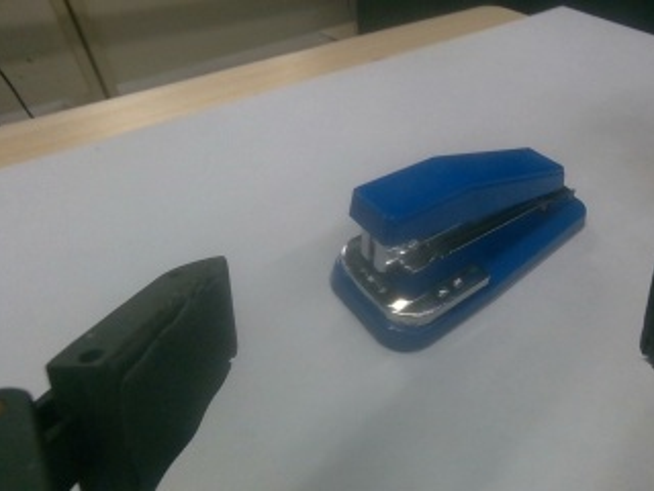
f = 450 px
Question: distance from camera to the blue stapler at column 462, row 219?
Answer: Around 17.5 centimetres.

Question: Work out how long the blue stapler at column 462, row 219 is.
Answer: About 11.6 centimetres.

